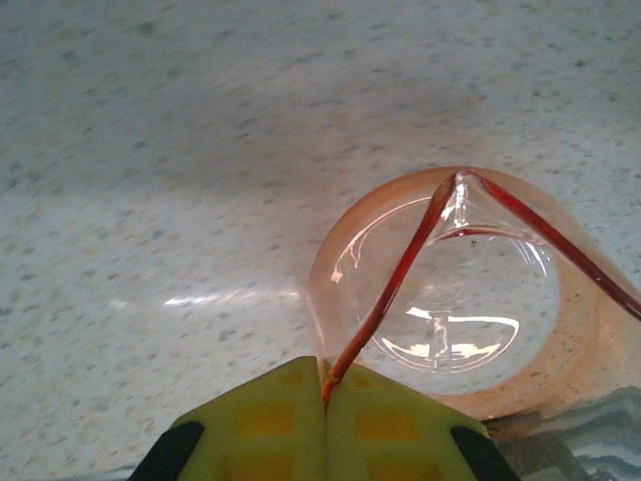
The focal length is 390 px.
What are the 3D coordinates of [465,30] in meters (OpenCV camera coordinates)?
(0.058, -0.084, 0.155)

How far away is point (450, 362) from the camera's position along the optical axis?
208 mm

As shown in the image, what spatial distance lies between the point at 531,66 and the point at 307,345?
0.158m

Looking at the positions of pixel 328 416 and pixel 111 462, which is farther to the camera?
pixel 111 462

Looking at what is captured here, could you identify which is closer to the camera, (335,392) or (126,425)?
(335,392)

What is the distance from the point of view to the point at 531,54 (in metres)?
0.163

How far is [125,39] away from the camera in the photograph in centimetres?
13.4

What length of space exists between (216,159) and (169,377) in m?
0.101

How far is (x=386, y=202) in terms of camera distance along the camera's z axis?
17.0cm

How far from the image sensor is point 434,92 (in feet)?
0.525

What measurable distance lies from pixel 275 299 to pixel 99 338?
7.6cm

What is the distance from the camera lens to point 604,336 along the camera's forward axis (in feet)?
0.755

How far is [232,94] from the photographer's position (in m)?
0.146

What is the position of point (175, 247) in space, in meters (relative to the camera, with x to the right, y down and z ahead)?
(-0.059, 0.003, 0.159)

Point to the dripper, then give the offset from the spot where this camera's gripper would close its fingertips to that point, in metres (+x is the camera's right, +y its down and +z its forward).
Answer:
(451, 301), offset (0.063, -0.004, 0.100)

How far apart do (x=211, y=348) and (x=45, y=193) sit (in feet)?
0.298

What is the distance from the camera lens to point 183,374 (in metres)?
0.177

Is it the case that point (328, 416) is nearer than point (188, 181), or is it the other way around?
point (328, 416)
